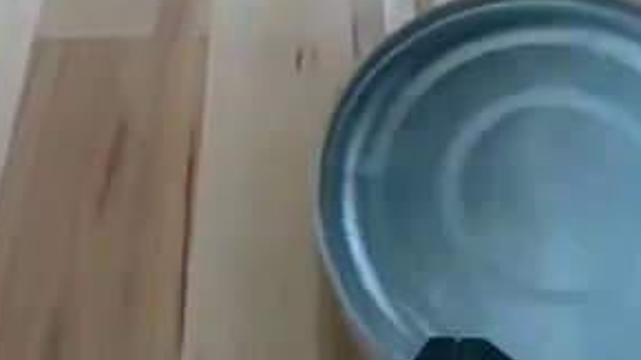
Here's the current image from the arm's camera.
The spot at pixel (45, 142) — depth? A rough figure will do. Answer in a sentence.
The spot at pixel (45, 142) is at a depth of 15 centimeters.

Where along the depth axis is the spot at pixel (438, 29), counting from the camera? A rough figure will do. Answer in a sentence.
The range from the camera to the spot at pixel (438, 29) is 14 centimeters.

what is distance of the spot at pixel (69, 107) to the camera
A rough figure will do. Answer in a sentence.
Relative to the camera, the spot at pixel (69, 107) sits at a depth of 15 centimeters.

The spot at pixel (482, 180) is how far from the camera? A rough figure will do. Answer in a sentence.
Measured from the camera, the spot at pixel (482, 180) is 13 centimeters away.

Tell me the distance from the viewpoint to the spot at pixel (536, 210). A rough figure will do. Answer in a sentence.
The camera is separated from the spot at pixel (536, 210) by 12 centimeters.

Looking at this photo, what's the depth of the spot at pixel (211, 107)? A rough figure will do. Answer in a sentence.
The image puts the spot at pixel (211, 107) at a depth of 15 centimeters.

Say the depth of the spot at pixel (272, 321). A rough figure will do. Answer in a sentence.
From the viewpoint of this photo, the spot at pixel (272, 321) is 13 centimeters away.

